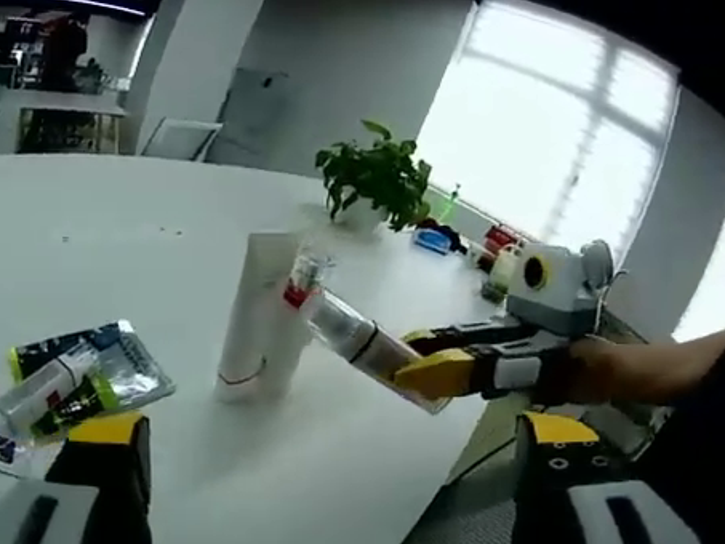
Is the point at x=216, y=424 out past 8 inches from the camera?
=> Yes.
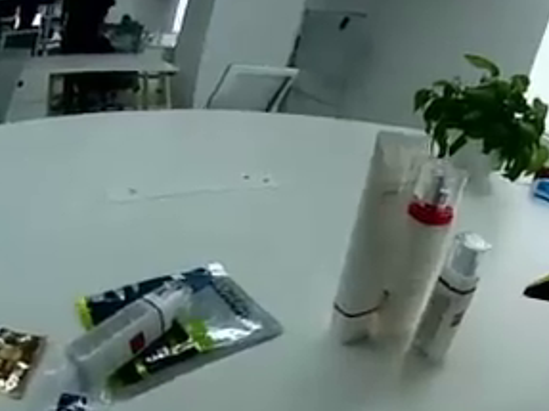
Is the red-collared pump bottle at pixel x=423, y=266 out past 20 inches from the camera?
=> No.
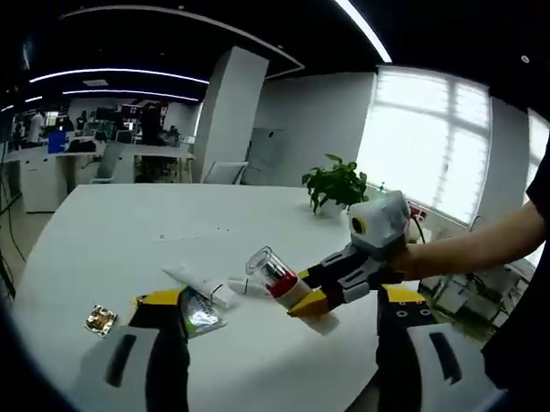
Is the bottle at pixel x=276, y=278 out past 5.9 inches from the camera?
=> Yes.
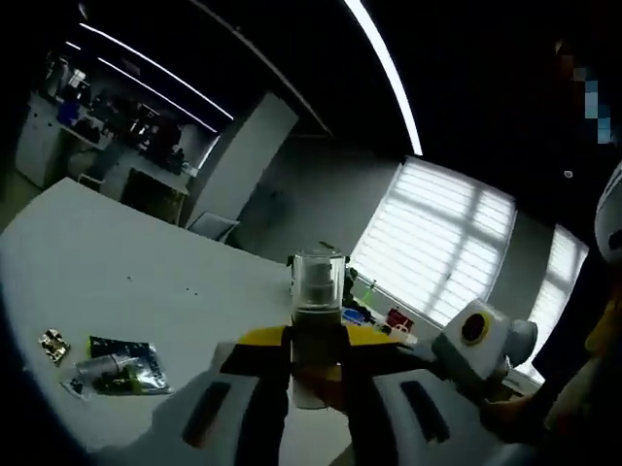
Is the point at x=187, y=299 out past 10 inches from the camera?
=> Yes.
